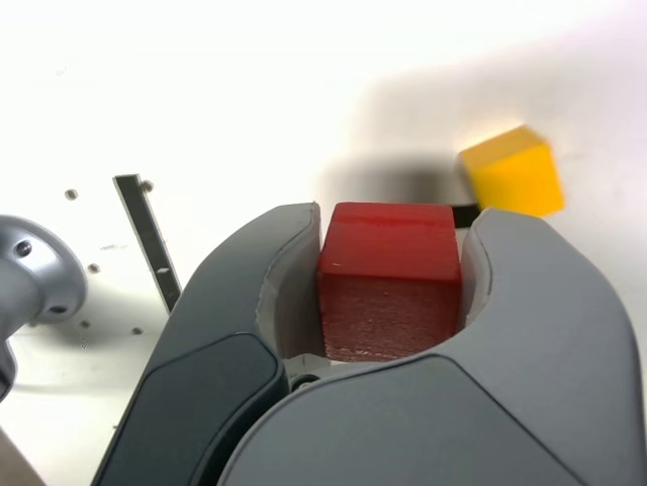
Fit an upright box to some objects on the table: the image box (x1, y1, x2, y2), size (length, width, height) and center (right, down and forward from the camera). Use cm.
1. yellow block: [460, 127, 564, 216]; [4.1, 4.1, 4.0]; [10.6, -4.0, 22.9] cm

